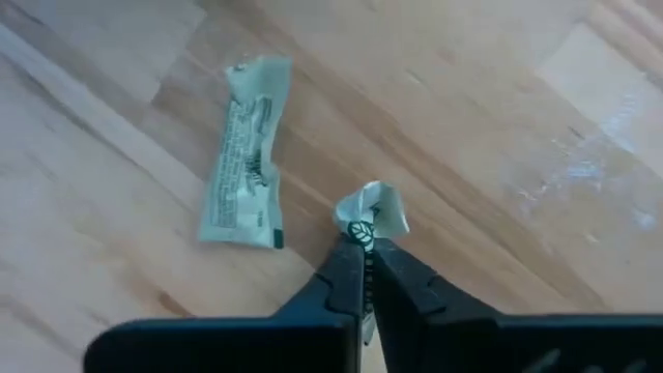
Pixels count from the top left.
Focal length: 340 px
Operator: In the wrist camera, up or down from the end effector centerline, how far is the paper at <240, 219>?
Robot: 0.9cm up
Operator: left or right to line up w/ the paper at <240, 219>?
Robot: left
